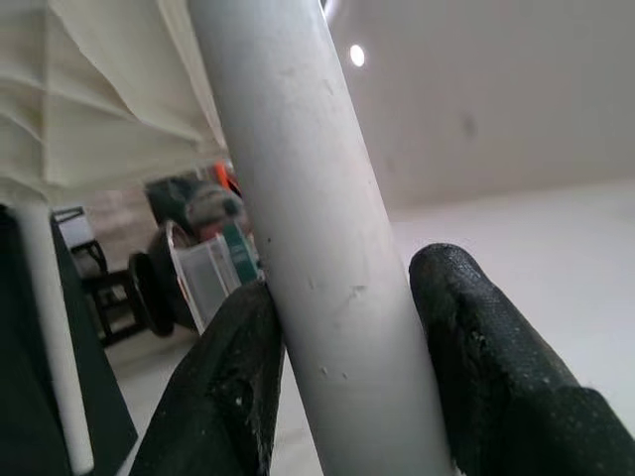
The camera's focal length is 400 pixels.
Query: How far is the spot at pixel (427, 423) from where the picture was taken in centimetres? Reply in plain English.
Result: The camera is 7.5 cm from the spot at pixel (427, 423).
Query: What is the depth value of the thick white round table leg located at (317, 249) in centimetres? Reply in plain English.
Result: The thick white round table leg located at (317, 249) sits about 7.8 cm away.
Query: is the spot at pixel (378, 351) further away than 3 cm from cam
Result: yes
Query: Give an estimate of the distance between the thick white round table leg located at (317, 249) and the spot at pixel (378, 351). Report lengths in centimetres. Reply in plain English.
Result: Around 2.2 cm.
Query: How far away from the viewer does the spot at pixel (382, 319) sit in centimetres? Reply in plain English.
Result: About 7.7 cm from the camera.
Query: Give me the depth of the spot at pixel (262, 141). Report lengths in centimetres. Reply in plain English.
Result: Roughly 7.8 cm.
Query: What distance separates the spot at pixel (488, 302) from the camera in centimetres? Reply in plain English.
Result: It's about 6.7 cm away.
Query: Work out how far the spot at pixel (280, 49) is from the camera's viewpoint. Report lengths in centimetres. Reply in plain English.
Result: 7.6 cm or so.
